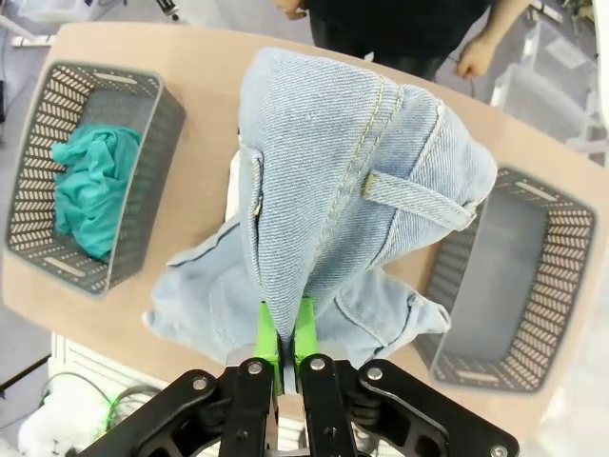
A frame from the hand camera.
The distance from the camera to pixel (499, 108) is 125 cm.
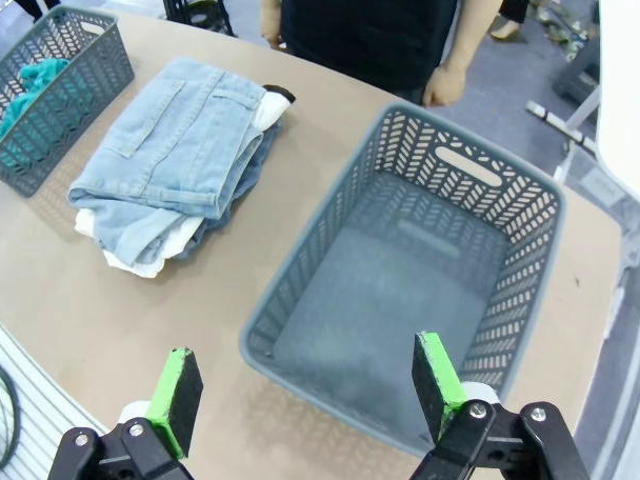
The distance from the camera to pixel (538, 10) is 209 cm.
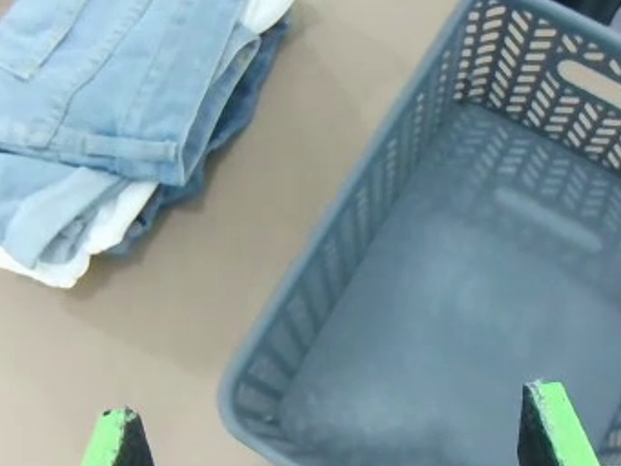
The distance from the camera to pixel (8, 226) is 37 cm.
